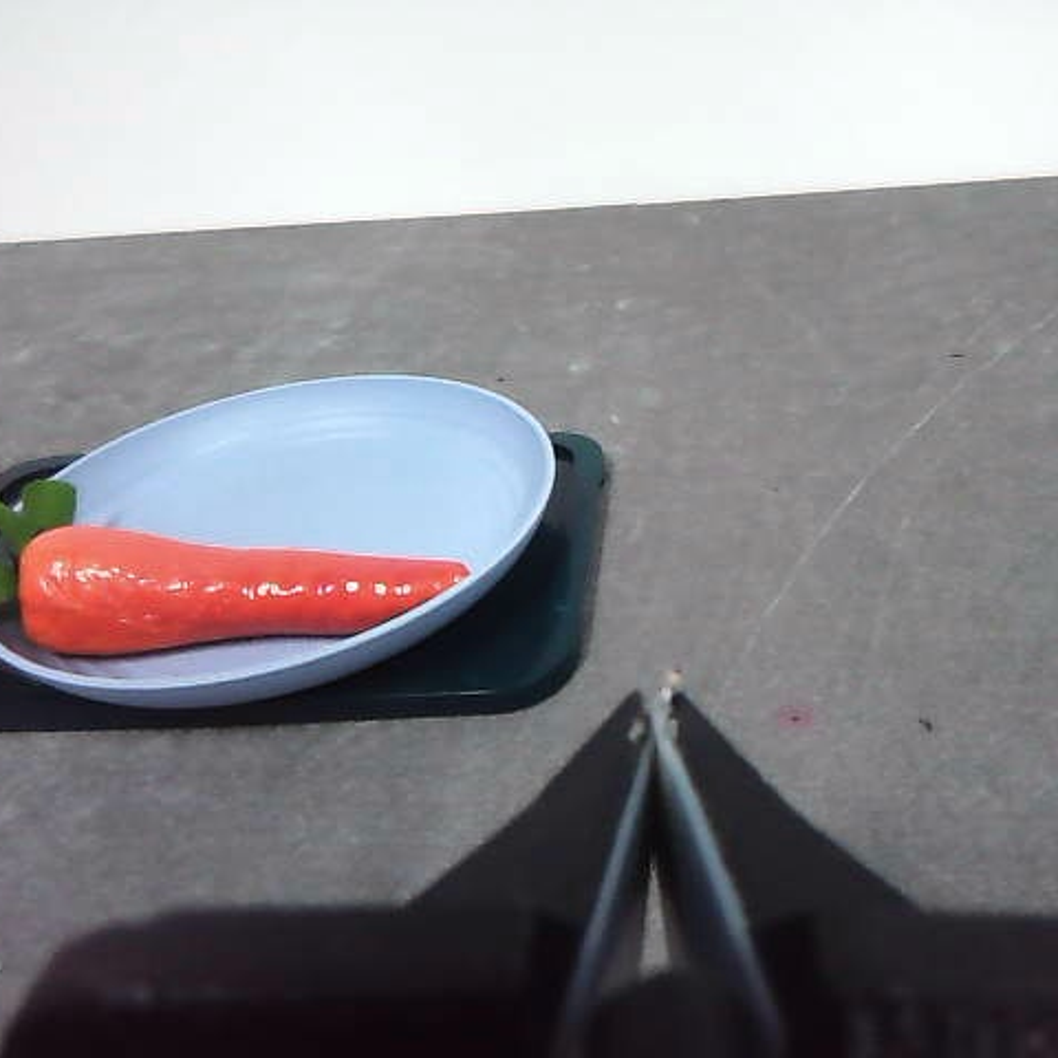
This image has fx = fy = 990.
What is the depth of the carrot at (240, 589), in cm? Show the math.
Actual span ≈ 12.7 cm
Edge pixels: (18, 589), (446, 589)
Span in the image = 446 - 18 = 428 px
Depth = focal length · actual span / span in the image = 990 · 12.7 / 428 = 29.4 cm
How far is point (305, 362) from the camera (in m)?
0.534
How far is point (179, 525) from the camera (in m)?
0.384
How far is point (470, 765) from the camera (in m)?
0.287
